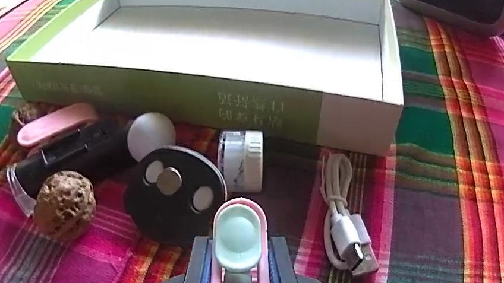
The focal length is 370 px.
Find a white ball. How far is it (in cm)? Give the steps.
Location: (150, 132)
Edges: (128, 144), (172, 123)
Apparent span = √((172 - 128)² + (144 - 123)²) = 49 px
Physical span ≈ 2.4 cm
Depth = focal length × physical span / apparent span = 370 × 2.4 / 49 = 18.1 cm
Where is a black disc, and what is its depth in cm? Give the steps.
Location: (176, 190)
Edges: (152, 239), (195, 152)
Apparent span = √((195 - 152)² + (239 - 152)²) = 97 px
Physical span ≈ 4.1 cm
Depth = focal length × physical span / apparent span = 370 × 4.1 / 97 = 15.6 cm
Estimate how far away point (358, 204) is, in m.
0.16
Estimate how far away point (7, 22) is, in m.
0.35
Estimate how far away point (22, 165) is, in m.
0.16
